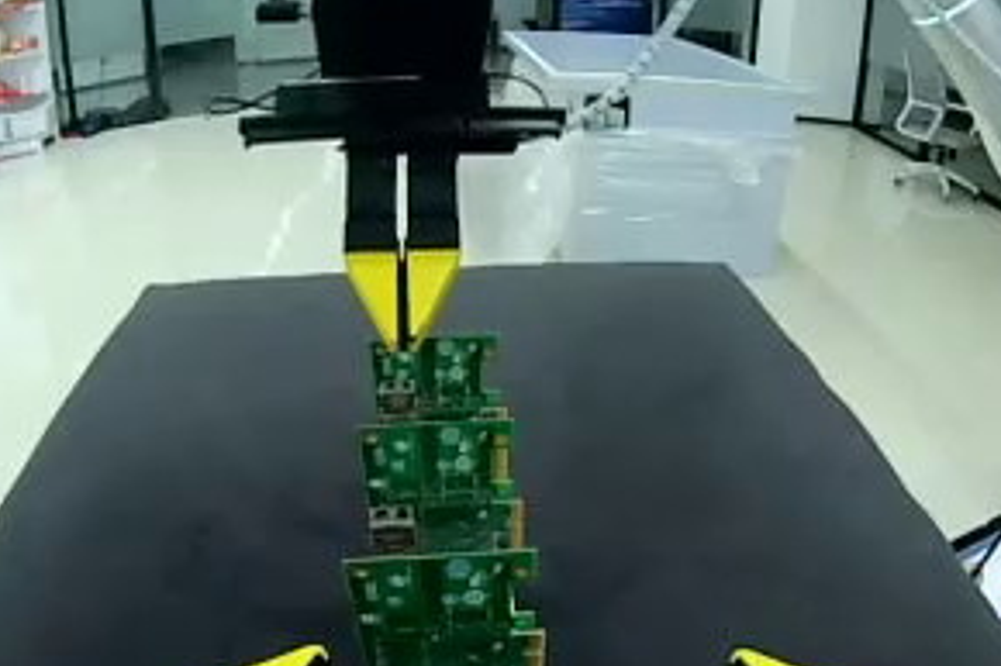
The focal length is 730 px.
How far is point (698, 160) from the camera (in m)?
2.483
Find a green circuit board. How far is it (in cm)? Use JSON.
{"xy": [453, 647], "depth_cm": 25.8}
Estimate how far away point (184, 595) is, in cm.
39.0
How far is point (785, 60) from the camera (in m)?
4.778
